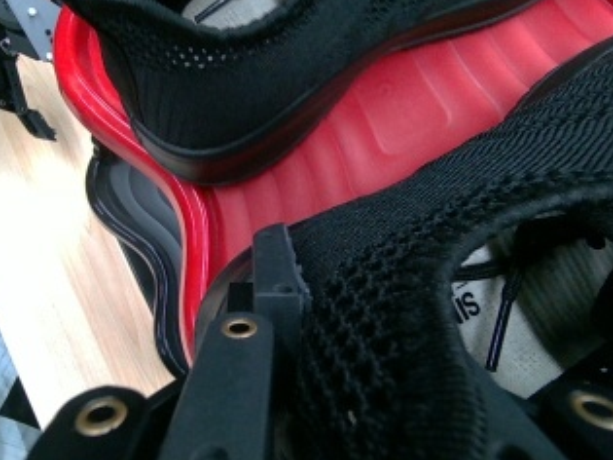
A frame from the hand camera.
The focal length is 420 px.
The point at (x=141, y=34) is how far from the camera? Somewhere near 124 millimeters.
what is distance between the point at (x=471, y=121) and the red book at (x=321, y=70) I can't tell, because I don't see any red book.
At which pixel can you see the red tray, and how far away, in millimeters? (x=397, y=131), 221 millimeters
